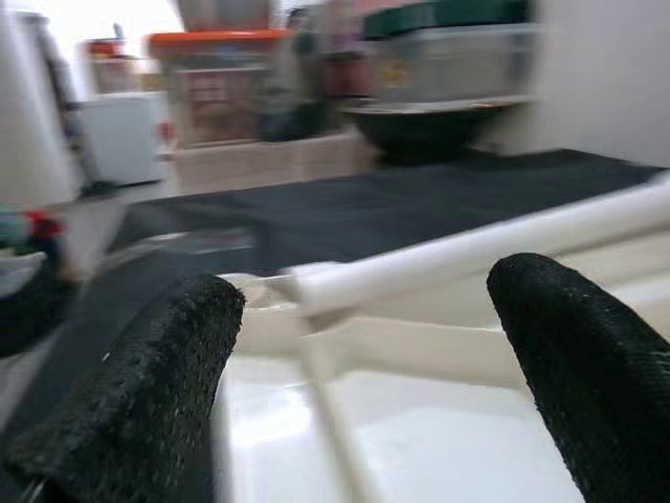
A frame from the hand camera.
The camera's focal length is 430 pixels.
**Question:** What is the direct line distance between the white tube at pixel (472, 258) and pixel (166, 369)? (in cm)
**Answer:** approximately 27.3 centimeters

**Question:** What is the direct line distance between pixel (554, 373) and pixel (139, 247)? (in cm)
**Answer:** approximately 47.5 centimeters

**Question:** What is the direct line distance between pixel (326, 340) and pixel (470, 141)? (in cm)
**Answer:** approximately 79.1 centimeters

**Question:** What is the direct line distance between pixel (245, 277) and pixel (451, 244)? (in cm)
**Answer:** approximately 15.6 centimeters

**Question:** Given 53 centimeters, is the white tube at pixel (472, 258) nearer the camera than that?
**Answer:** yes

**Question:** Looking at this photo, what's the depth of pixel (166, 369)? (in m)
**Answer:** approximately 0.066 meters

